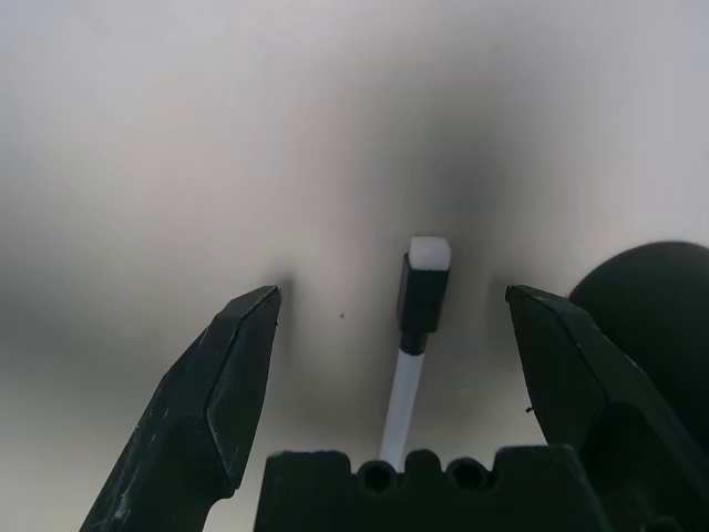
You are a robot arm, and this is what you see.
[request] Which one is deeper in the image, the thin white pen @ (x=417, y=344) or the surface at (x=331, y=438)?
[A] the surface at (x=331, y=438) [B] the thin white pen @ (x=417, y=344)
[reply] A
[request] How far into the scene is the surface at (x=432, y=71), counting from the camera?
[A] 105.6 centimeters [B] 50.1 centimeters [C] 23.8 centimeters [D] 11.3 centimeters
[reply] D
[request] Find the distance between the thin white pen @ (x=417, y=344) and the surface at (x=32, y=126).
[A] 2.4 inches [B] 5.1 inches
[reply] B
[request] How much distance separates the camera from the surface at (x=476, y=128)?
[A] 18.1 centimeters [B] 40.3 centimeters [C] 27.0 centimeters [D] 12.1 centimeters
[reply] D
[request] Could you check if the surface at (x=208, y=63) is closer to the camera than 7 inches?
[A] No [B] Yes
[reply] B
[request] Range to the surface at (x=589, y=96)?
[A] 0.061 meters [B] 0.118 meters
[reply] B
